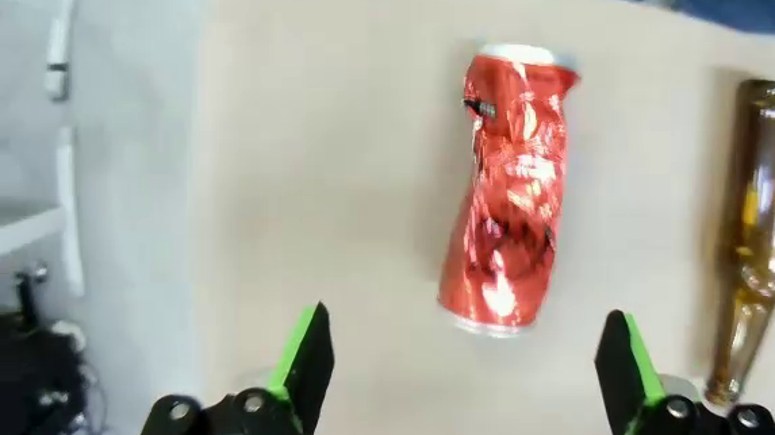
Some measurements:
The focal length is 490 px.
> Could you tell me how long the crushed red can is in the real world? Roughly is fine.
about 0.13 m
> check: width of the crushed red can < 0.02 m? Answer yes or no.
no
